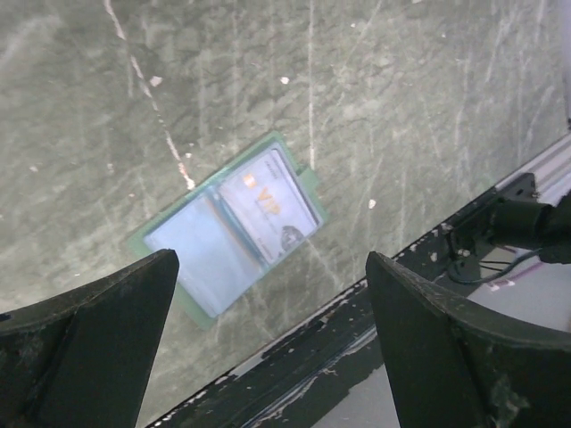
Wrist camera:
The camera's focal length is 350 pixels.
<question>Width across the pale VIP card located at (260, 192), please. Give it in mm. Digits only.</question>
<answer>60</answer>
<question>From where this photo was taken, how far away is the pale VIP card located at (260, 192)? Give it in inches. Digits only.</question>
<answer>11.9</answer>
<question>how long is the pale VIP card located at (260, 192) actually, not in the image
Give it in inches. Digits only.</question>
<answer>3.5</answer>
